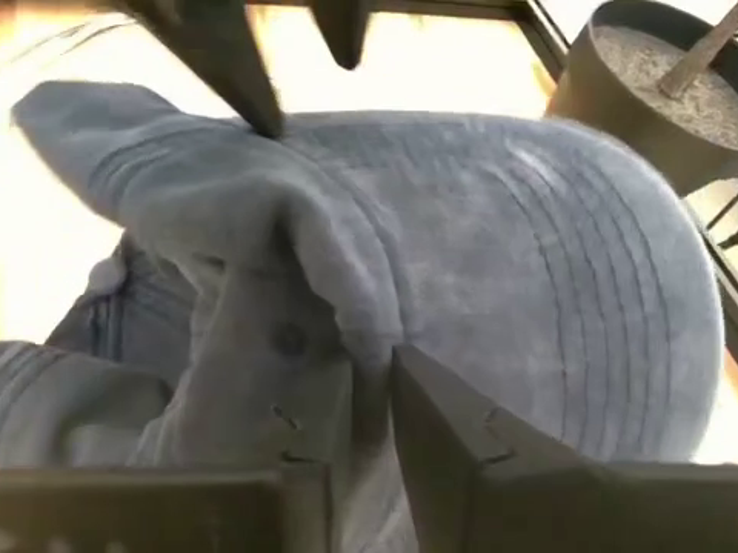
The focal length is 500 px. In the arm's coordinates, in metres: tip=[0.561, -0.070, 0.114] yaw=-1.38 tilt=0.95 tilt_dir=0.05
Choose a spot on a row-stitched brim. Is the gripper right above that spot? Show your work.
Row-stitched brim: at (561, 263)
Going straight down, the gripper lands at: (376, 363)
Error right in the picture: about 0.048 m
Error up in the picture: about 0.029 m
Picture right, in the arm's axes = (cos(yaw), sin(yaw)) = (cos(-1.38), sin(-1.38)) = (0.190, -0.982)
Picture up, in the arm's axes = (-sin(yaw), cos(yaw)) = (0.982, 0.190)
Move = error right * picture right + error up * picture up = 0.048 * (0.190, -0.982) + 0.029 * (0.982, 0.190) = (0.038, -0.042) m
New position = tip + move = (0.561, -0.070) + (0.038, -0.042) = (0.599, -0.112) m
Length of the move = sqrt(0.038^2 + (-0.042)^2) = 0.057 m
Lined up (within 0.02 m)? 0.057 >= 0.02, so no
